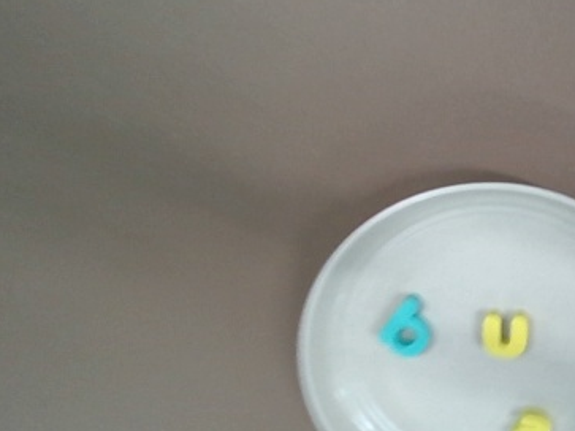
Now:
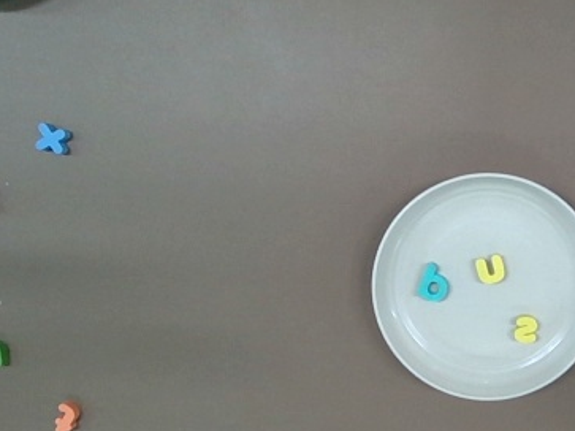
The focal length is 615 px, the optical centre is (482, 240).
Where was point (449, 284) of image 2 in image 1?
[434, 334]
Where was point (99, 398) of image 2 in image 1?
out of view
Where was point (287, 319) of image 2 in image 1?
[167, 307]
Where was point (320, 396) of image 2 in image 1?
[198, 427]
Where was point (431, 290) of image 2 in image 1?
[404, 339]
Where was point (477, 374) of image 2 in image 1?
out of view
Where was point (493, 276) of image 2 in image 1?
[505, 344]
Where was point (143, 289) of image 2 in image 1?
out of view
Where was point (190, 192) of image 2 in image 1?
[37, 63]
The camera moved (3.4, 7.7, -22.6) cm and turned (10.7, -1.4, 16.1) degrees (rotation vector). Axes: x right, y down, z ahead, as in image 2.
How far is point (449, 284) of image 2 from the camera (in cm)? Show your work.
Same point in image 1: (434, 334)
Lens distortion: small
With the camera's turn undone = (434, 334) rotated by (-10.7, 1.4, -16.1) degrees = (493, 463)
Disparity in y = 463 − 284 = 179 px
Pixels from centre = 463 − 240 = 223 px
Depth = (focal length × move down − pixels from centre × move ahead) / disparity = (615 × 7.7 − 223 × (-22.6)) / 179 = (4735.5 − (-5039.8)) / 179 = 9775.3 / 179 = 54.6 cm
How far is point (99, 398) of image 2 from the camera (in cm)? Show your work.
Same point in image 1: out of view, so can't triangulate
Depth ≈ 57.8 cm
